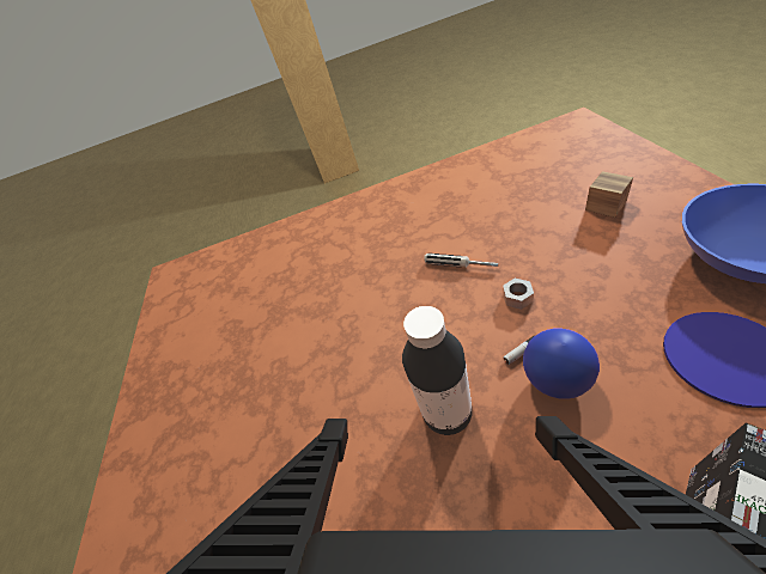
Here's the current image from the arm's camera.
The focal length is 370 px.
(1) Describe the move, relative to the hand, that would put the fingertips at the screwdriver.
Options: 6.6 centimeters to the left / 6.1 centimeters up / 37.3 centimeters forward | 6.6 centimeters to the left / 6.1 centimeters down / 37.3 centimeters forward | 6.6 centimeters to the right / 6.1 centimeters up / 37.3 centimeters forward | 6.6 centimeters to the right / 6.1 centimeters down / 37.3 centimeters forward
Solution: 6.6 centimeters to the right / 6.1 centimeters up / 37.3 centimeters forward
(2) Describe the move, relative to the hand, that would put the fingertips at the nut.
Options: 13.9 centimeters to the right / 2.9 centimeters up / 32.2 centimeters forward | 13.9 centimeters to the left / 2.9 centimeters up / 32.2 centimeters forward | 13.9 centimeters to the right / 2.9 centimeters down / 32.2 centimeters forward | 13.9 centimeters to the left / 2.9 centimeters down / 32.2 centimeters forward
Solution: 13.9 centimeters to the right / 2.9 centimeters up / 32.2 centimeters forward
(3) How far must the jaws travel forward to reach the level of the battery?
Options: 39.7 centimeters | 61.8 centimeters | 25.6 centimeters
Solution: 25.6 centimeters
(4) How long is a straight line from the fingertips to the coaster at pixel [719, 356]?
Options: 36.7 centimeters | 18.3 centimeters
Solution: 36.7 centimeters
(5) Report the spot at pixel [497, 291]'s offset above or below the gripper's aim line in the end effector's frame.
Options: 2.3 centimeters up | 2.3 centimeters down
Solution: 2.3 centimeters up
